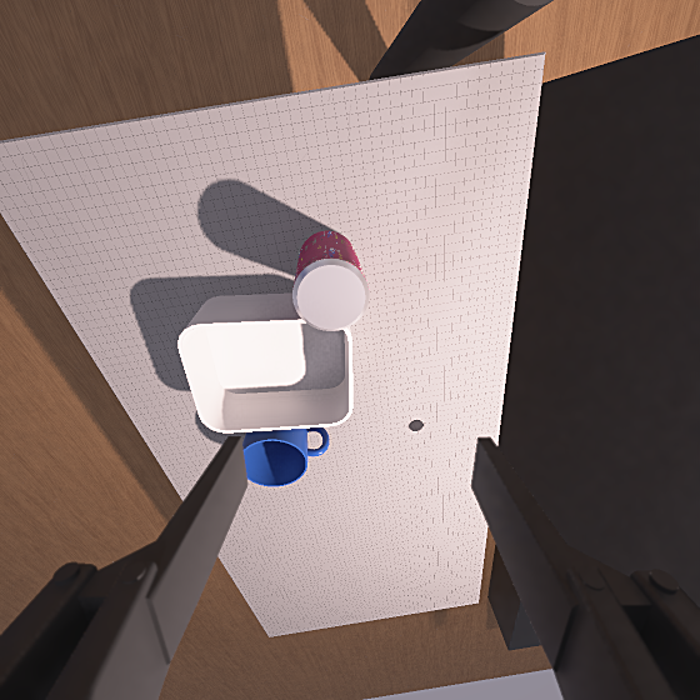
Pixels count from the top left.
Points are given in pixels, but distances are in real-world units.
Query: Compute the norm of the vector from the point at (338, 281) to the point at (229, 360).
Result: about 23 cm
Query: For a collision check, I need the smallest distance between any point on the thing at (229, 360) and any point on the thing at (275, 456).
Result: about 1 cm
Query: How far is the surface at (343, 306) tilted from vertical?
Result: about 90 deg
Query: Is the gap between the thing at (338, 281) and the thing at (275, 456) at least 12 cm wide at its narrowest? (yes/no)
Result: yes
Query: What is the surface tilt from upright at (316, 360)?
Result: about 90 deg
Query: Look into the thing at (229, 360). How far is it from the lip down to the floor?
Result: about 7 cm
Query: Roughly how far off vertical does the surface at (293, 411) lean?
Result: about 0 deg
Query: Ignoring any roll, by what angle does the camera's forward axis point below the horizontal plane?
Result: about 59 deg
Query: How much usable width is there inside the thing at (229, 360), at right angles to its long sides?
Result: about 14 cm
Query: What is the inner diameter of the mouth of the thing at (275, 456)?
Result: about 8 cm
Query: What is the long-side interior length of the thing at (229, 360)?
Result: about 17 cm
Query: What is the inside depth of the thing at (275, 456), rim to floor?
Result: about 8 cm
